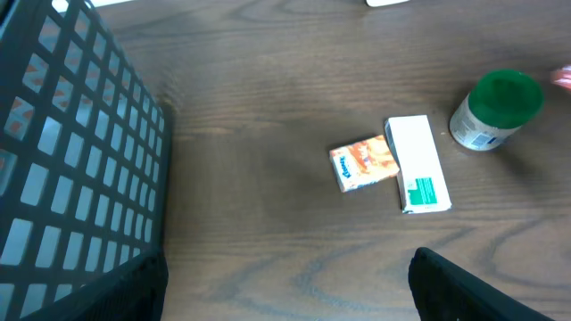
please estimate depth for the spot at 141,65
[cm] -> 51.3
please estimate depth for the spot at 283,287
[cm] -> 34.1
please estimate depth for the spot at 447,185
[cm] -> 36.4
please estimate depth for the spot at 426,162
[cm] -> 35.5
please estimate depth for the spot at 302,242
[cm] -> 35.8
